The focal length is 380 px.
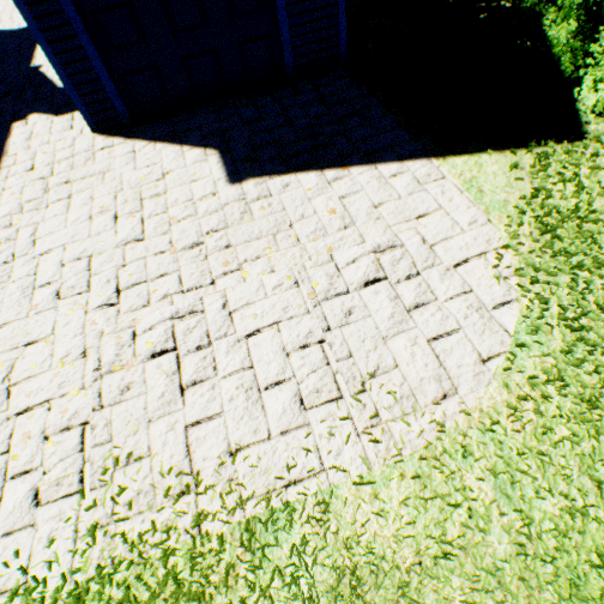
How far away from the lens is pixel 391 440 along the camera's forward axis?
3.34m

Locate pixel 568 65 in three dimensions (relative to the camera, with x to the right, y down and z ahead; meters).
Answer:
(4.07, -3.60, 5.88)

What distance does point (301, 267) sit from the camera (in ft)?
15.4

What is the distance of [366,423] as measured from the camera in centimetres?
346

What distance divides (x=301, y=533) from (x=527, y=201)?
4.56 m

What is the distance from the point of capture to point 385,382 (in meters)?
3.67

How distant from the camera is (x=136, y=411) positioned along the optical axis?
3.84 meters

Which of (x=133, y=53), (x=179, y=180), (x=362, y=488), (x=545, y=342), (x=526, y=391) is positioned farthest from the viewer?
(x=133, y=53)

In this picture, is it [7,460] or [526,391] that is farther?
[7,460]

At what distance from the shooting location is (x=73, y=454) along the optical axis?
3.66 meters

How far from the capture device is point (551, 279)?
412 centimetres

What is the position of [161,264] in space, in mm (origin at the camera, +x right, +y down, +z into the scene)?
(-1851, -492, 5076)

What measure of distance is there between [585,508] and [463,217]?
3.31 m

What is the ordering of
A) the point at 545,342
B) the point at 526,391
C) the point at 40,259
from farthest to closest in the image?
the point at 40,259 → the point at 545,342 → the point at 526,391

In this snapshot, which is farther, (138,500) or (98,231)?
(98,231)

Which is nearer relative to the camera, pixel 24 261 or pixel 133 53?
pixel 24 261

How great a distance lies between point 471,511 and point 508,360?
1447mm

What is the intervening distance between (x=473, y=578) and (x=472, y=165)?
4918 mm

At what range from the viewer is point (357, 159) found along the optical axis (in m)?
5.88

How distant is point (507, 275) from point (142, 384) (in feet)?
13.5

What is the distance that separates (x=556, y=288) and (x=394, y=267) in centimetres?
170

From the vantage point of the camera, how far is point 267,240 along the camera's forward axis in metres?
5.08

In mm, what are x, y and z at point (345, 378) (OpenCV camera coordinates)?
(432, 752, 3753)
